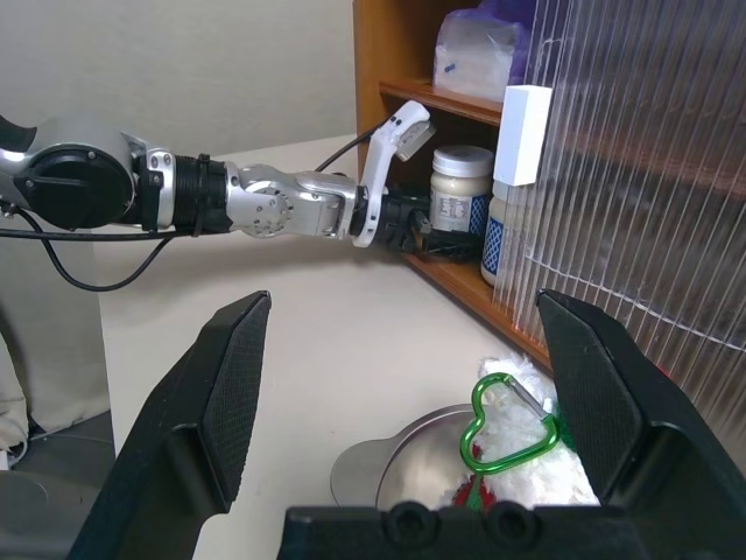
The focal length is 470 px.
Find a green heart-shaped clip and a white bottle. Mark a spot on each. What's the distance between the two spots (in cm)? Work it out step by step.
Green heart-shaped clip: pixel (493, 467), depth ~ 19.2 cm
White bottle: pixel (462, 177), depth ~ 37.1 cm
Difference in the image plane ~ 16.0 cm
Depth difference = 37.1 - 19.2 = 17.9 cm
Total distance = sqrt(difference in the image plane**2 + depth difference**2) = sqrt(16.0**2 + 17.9**2) = 24.0 cm
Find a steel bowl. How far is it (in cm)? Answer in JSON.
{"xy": [415, 466], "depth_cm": 25.9}
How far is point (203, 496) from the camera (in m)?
0.074
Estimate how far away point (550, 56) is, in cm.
25.8
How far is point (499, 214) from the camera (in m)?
0.348
